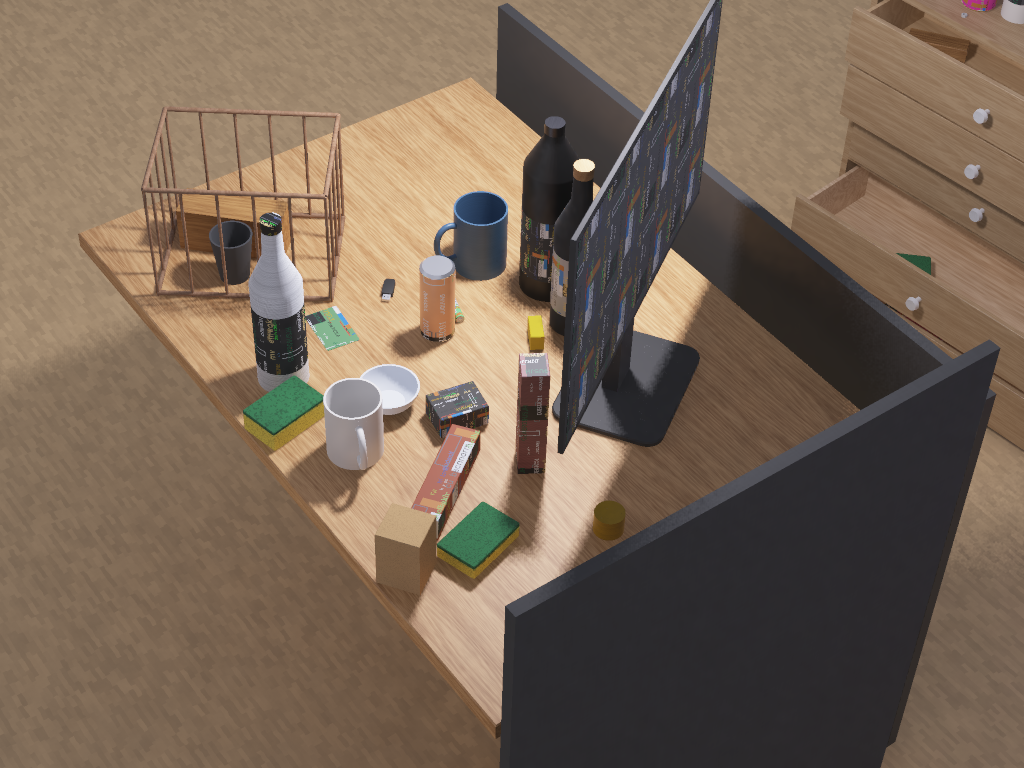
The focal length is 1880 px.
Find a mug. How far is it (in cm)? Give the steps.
Position in the image: (354, 423)
Edges: (352, 378), (355, 469)
Span in the image = sqrt((355 - 352)^2 + (469 - 378)^2) = 91 px
True span ≈ 12.8 cm
Distance = focal length * true span / span in the image = 1880 * 12.8 / 91 = 264.4 cm
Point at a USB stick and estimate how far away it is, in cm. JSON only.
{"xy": [388, 289], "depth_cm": 291.4}
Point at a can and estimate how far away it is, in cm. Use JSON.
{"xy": [437, 298], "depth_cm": 277.8}
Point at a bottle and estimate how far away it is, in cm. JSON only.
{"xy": [544, 206], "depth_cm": 278.5}
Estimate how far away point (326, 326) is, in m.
2.86
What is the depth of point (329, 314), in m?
2.88
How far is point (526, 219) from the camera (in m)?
2.83
